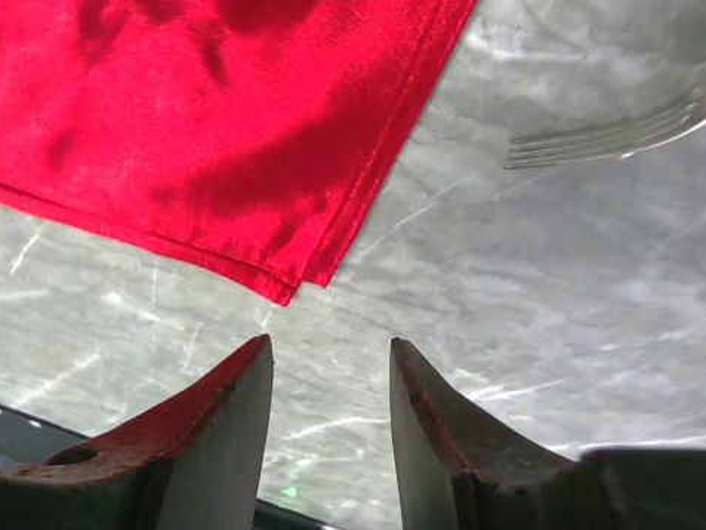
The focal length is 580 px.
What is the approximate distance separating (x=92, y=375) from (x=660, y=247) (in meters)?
0.24

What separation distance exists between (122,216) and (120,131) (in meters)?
0.03

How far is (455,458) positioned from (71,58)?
14.0 cm

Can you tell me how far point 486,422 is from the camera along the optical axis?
0.09 meters

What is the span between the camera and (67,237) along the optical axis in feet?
0.66

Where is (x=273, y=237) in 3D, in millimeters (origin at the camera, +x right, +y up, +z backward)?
(-25, 9, -184)

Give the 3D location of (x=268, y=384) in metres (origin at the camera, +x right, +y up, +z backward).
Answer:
(-0.021, -0.030, -0.147)

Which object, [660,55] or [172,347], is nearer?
[660,55]

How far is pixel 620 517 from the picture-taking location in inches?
1.23

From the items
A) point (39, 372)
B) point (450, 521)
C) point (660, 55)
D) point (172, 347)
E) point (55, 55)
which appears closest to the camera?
point (450, 521)

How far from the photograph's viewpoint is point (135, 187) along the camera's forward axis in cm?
17.8

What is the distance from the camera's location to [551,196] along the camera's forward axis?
0.520ft

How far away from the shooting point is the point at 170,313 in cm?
22.2

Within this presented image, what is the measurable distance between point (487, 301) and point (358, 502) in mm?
175

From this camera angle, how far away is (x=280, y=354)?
8.99 inches

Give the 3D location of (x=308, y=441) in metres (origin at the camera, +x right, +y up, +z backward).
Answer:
(-0.021, -0.084, -0.274)

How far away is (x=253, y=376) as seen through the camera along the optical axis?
0.407ft

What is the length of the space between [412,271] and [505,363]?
0.06m

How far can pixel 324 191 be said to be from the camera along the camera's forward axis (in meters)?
0.17

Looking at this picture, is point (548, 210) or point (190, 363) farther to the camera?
point (190, 363)

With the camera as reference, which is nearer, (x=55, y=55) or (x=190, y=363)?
(x=55, y=55)

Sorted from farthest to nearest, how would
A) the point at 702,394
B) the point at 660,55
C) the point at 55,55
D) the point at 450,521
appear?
the point at 702,394, the point at 55,55, the point at 660,55, the point at 450,521

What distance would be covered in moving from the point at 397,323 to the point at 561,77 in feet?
0.33
